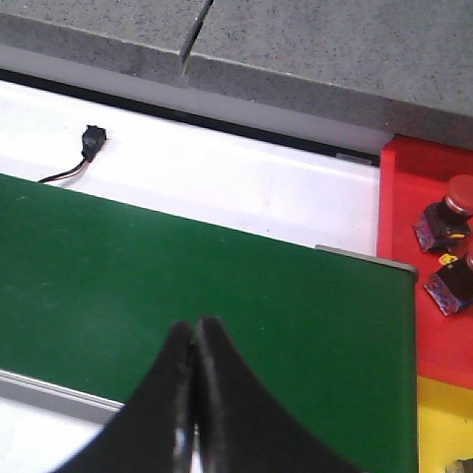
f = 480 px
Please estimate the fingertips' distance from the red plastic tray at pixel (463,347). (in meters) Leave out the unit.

0.355

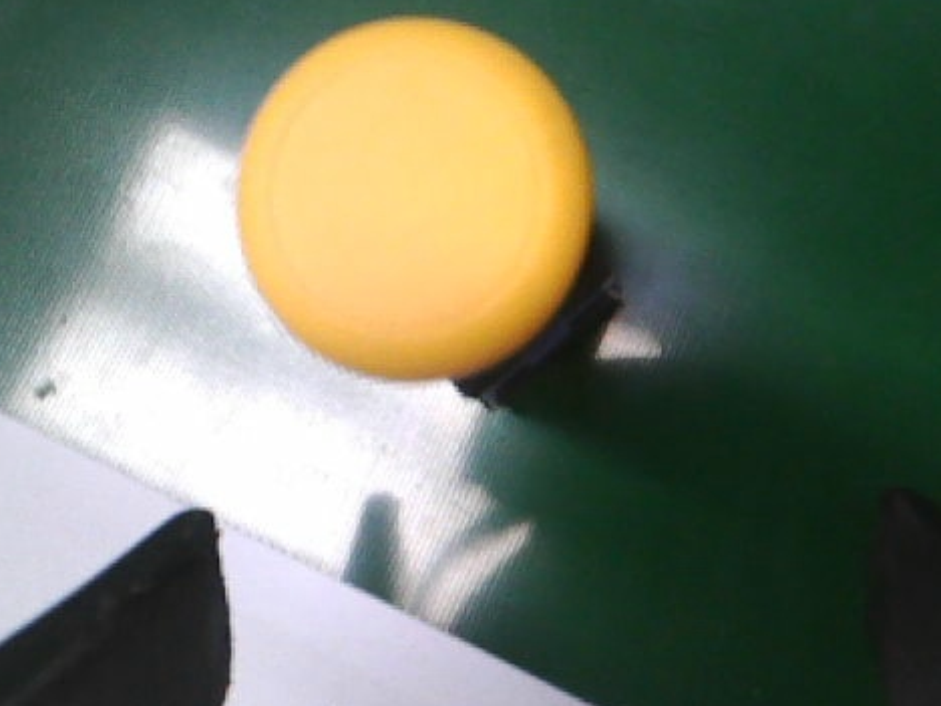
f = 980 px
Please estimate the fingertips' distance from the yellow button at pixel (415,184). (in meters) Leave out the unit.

0.053

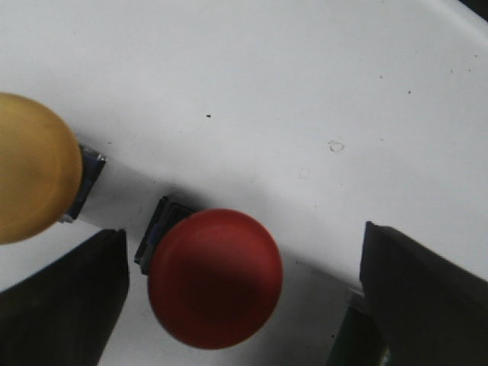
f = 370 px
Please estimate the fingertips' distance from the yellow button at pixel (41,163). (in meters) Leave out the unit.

0.065

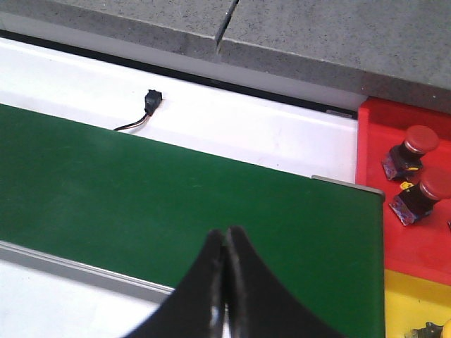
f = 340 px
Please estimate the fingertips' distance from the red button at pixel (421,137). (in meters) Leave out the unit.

0.360

